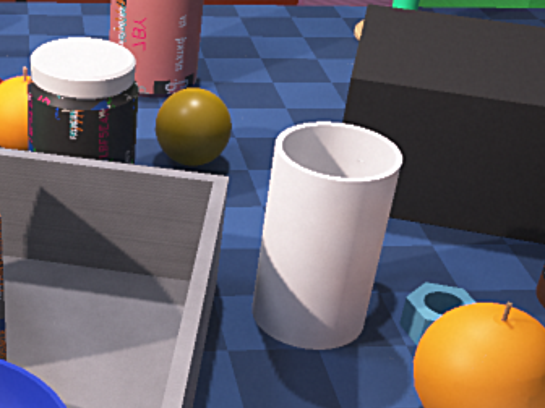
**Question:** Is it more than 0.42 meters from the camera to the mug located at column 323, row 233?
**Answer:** yes

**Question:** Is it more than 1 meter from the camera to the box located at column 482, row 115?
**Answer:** no

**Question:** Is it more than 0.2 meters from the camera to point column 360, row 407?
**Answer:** yes

